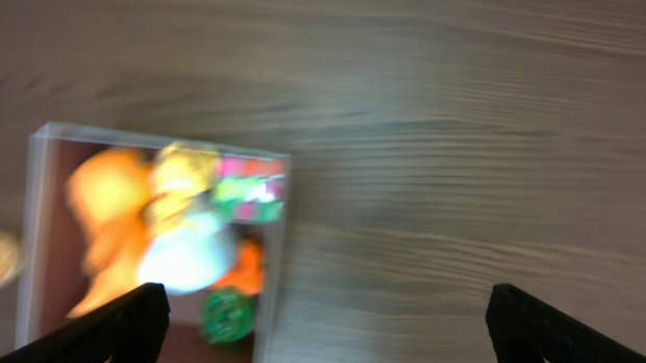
What's the depth to point (567, 112) in centimetres? Roughly 34.3 cm from the viewpoint.
Give me the direct distance from point (311, 276) to point (315, 339). Measure in centimetres. I get 6.9 cm.
What is the distance between point (179, 287) and point (567, 112), measured point to point in centimetres? I'd say 41.1 cm.
Checking: how far is point (579, 144) from point (391, 322) in centimetres? Just about 26.9 cm.
